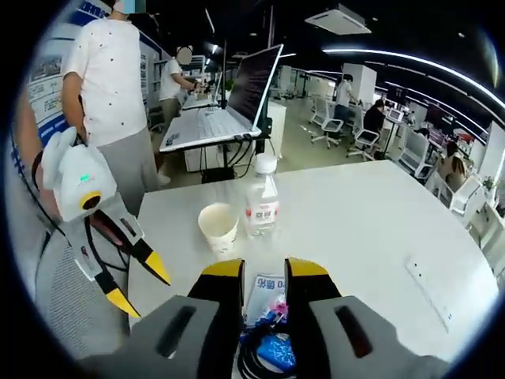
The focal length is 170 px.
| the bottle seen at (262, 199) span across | 4.8cm. |
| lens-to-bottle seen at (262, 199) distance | 25.0cm. |
